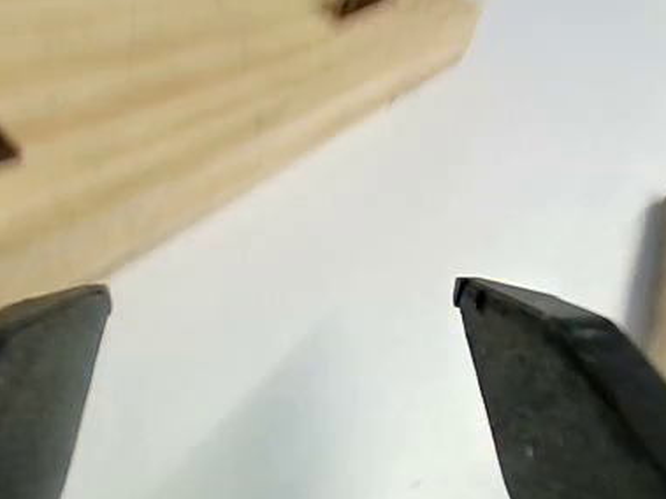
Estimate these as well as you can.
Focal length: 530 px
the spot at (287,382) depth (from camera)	13.4 cm
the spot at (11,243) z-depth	11.3 cm
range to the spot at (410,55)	19.2 cm
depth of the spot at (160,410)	12.2 cm
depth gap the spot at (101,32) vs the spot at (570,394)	8.7 cm
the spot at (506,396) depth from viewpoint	8.5 cm
